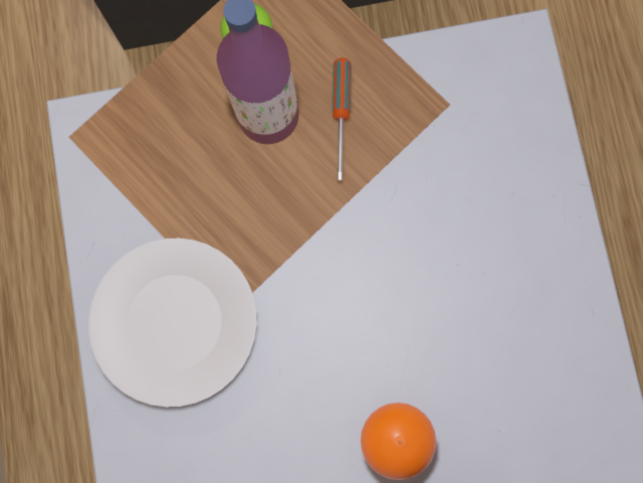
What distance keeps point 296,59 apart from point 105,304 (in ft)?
1.25

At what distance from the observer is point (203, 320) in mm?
1140

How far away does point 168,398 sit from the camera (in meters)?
1.11

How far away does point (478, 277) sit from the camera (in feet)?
3.75

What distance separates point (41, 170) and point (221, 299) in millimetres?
870

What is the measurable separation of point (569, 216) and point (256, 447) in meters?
0.46

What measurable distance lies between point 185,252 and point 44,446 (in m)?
0.80

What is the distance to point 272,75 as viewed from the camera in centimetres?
99.3

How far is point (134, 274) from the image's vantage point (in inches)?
45.16

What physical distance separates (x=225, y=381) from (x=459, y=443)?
0.916 feet

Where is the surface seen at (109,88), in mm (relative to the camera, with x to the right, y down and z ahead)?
(-420, -303, 1899)

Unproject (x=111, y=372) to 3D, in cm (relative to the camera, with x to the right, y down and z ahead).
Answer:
(-24.6, 15.3, 112.2)

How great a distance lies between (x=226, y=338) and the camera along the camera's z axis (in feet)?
3.71

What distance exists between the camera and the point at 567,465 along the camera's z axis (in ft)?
3.60

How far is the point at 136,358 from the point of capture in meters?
1.13

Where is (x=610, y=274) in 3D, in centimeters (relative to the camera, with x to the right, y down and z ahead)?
(34.2, 3.9, 113.8)

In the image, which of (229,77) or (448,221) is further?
(448,221)

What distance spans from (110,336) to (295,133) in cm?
33.2

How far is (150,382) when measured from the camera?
1121 mm

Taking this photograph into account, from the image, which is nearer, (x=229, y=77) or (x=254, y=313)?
(x=229, y=77)

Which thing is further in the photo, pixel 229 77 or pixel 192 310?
pixel 192 310
